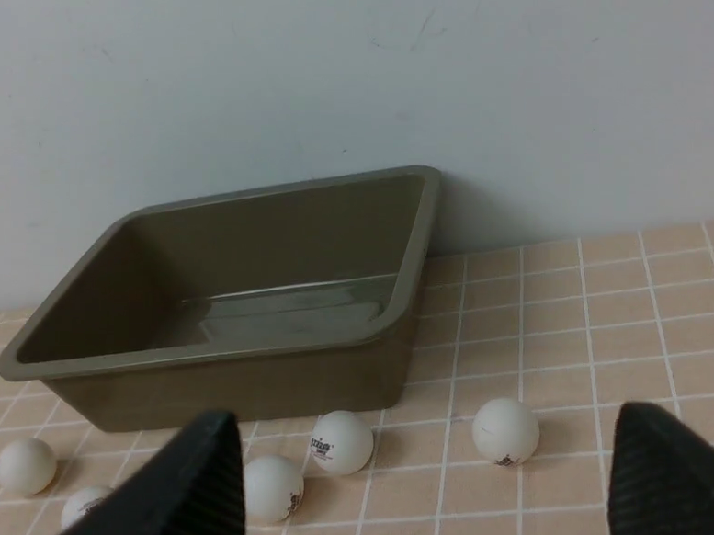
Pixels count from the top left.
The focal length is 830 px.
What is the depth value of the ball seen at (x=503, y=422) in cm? The depth is 48.7 cm.
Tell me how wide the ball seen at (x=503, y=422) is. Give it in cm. The ball seen at (x=503, y=422): about 3.9 cm.
